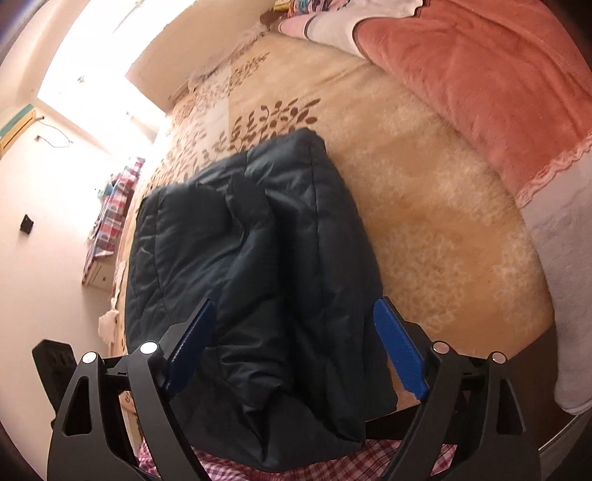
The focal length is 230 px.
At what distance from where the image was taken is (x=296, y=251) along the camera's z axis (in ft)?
0.541

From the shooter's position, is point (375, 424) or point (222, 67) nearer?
point (375, 424)

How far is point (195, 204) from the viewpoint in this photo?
0.627ft

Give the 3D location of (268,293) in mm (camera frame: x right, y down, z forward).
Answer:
(-18, 34, 155)

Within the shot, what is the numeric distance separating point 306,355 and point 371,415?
6.8 cm

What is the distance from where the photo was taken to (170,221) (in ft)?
0.614

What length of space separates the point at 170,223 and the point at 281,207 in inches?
4.06

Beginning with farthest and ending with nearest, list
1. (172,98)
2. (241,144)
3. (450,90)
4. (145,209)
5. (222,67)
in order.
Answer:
(172,98)
(222,67)
(241,144)
(145,209)
(450,90)

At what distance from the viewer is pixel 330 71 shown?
1.161ft

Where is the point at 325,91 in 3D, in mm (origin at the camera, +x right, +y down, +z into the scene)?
(54, -264, 333)

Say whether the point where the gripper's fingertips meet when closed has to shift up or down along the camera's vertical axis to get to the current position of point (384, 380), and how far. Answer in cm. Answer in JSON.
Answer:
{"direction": "down", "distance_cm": 5.9}

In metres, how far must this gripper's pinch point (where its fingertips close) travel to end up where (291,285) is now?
0.035

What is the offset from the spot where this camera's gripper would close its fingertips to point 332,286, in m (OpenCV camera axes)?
(0.024, -0.009, 0.015)

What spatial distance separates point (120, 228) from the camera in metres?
1.376

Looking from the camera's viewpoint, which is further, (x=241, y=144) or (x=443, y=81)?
(x=241, y=144)

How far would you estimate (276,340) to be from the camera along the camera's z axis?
0.141 metres

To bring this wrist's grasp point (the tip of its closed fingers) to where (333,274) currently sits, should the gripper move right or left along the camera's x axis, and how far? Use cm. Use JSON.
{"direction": "right", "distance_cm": 2.5}

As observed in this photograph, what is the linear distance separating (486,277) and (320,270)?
136 millimetres

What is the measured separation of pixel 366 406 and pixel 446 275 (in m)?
0.117

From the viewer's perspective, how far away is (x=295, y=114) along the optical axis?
347 mm

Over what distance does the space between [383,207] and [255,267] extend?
0.440 feet

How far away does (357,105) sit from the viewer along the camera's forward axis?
277 millimetres

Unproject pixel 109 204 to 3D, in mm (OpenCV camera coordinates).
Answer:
(-1472, -315, 1370)

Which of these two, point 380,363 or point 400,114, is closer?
point 380,363

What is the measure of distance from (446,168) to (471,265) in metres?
0.099

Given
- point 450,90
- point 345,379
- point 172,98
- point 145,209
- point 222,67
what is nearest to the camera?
point 345,379

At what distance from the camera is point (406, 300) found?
165 mm
